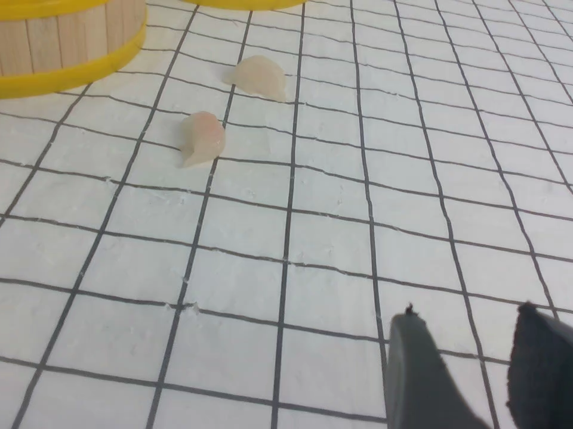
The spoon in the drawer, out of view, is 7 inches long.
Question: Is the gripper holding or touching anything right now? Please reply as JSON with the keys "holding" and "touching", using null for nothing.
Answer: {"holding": null, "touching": null}

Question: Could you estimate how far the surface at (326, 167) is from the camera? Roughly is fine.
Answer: 0.35 metres

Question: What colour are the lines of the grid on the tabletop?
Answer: Black or dark grey

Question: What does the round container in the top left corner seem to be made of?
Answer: Its side looks like wood or bamboo, with coloured bands around it.

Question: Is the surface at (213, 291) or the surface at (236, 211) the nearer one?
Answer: The surface at (213, 291)

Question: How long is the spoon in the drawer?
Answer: 7 inches

